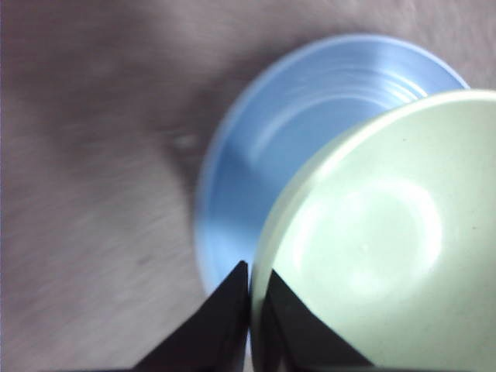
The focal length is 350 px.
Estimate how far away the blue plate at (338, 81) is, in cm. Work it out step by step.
Actual span: about 16.0 cm
Edge pixels: (195, 219), (410, 43)
Apparent span = sqrt((410 - 195)^2 + (219 - 43)^2) = 278 px
Depth = focal length * actual span / apparent span = 350 * 16.0 / 278 = 20.1 cm
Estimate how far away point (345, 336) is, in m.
0.154
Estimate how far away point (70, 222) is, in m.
0.186
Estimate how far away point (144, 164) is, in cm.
19.5
